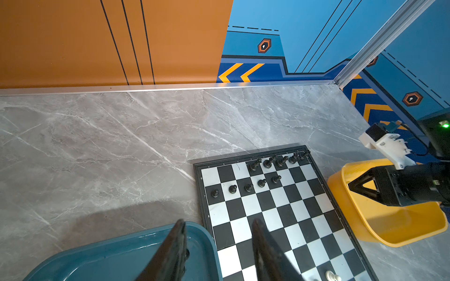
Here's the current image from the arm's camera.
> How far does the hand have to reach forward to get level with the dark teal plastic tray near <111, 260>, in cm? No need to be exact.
~9 cm.
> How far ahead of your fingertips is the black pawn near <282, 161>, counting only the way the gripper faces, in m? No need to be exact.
~0.25 m.
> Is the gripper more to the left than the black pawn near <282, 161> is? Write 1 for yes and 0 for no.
1
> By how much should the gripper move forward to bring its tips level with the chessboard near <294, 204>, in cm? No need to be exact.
~19 cm.
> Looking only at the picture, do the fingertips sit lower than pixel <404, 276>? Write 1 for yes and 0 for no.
0.
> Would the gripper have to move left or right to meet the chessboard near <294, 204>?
Right.
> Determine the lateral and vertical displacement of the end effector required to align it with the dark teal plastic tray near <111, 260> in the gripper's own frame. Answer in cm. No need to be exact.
Left: 17 cm and down: 19 cm.
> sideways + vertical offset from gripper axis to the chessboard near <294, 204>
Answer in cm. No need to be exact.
Right: 17 cm and down: 19 cm.
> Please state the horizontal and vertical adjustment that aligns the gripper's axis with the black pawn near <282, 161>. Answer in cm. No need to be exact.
Right: 15 cm and down: 13 cm.
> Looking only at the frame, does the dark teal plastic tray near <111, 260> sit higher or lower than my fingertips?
Lower.
